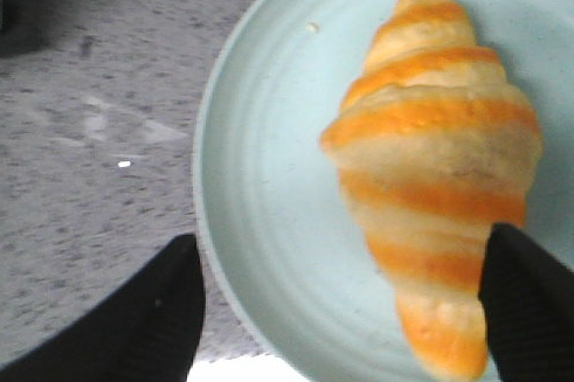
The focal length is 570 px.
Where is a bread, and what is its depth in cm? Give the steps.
Pixel: (431, 143)
Endpoints: (356, 220), (540, 139)
Size in the image = sqrt((540 - 356)**2 + (220 - 139)**2) = 201 px
True size ~ 7.7 cm
Depth = focal length * true size / size in the image = 570 * 7.7 / 201 = 21.8 cm
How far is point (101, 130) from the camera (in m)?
0.269
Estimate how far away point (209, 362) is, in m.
0.244
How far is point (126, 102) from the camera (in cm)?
27.1
